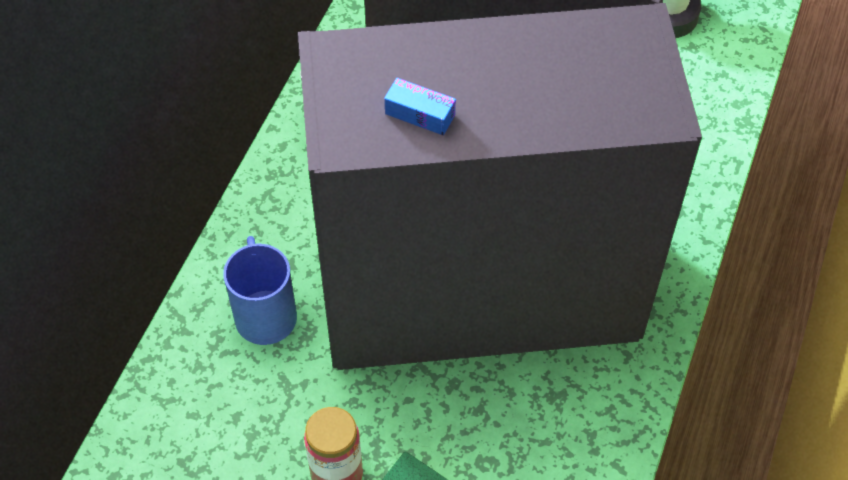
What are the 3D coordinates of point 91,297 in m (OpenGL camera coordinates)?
(-0.473, -0.082, -1.886)

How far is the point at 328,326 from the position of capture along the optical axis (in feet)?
5.168

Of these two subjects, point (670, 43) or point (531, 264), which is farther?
point (531, 264)

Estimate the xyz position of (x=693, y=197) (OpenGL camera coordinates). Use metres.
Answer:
(0.367, 0.058, -1.807)

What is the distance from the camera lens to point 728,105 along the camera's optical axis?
74.55 inches

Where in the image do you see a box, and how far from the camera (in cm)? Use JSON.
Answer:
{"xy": [420, 106], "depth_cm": 131.8}

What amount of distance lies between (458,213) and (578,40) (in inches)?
8.76

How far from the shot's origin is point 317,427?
1.484 m

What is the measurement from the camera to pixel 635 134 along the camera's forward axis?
4.375ft

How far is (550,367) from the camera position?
5.469 feet

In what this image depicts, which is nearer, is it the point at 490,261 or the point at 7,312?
the point at 490,261

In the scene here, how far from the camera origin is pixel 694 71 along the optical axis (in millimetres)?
1927

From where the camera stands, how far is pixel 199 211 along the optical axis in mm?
2184

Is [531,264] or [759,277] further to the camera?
[759,277]

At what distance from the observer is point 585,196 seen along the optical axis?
54.86 inches

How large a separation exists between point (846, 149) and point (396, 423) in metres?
1.473

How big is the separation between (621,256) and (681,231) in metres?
0.300

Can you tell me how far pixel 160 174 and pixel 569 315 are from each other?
70.9 cm
